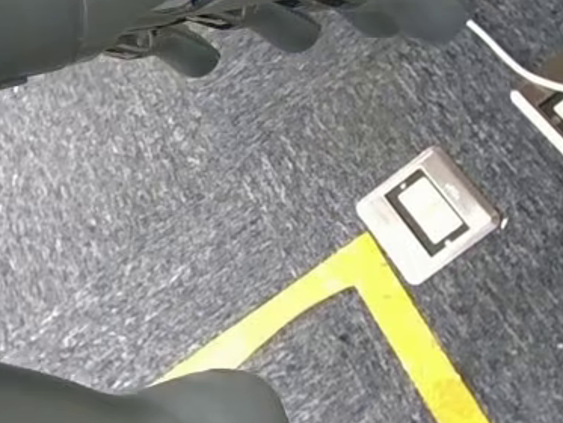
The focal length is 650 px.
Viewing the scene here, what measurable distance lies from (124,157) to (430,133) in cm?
42.4

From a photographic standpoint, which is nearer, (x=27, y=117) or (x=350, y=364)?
(x=350, y=364)

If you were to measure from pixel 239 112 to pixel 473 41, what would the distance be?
1.011 feet

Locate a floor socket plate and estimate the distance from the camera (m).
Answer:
(427, 213), 0.729 m

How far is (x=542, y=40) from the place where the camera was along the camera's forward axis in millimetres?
744

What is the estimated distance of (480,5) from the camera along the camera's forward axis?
784 mm

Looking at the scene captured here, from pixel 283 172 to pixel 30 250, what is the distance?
1.281 ft

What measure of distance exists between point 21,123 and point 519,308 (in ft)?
2.54

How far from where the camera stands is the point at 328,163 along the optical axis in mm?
792

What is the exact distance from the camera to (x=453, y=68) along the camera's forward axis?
2.533ft

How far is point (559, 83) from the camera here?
0.72 metres

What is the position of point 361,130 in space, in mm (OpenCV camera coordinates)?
(97, -99, 790)

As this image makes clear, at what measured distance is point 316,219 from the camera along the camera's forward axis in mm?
776

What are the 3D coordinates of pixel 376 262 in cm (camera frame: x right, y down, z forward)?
(10.6, 5.6, 73.3)

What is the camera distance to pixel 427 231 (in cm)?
72.2

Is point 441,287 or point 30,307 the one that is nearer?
point 441,287

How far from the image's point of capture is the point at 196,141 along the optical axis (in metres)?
0.88

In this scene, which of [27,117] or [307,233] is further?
[27,117]
